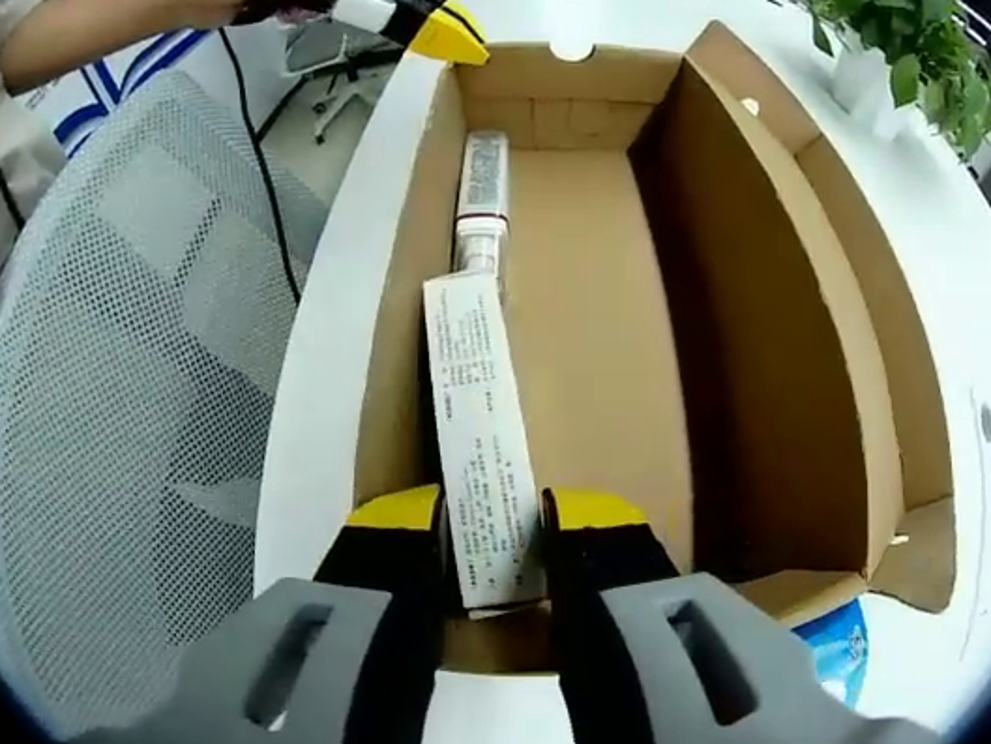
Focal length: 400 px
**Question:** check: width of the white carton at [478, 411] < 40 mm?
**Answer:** yep

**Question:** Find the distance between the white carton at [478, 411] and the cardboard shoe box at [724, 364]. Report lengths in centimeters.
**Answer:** 13 cm

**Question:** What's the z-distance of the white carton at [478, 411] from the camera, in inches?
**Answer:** 5 in

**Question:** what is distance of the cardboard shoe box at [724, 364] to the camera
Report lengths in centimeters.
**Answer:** 17 cm

